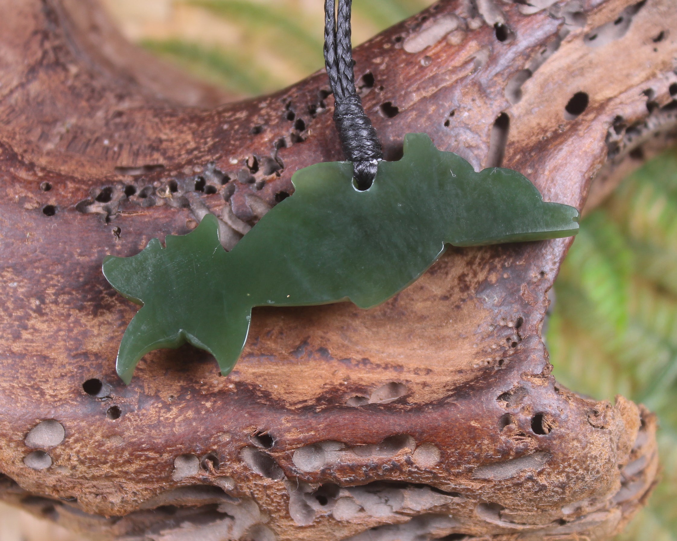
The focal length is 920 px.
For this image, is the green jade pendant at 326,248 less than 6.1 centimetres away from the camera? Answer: No
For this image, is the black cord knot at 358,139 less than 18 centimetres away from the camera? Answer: Yes
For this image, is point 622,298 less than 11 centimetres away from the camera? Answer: No
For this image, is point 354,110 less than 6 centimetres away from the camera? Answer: No
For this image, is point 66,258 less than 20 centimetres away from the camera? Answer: Yes
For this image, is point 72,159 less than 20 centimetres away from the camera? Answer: Yes
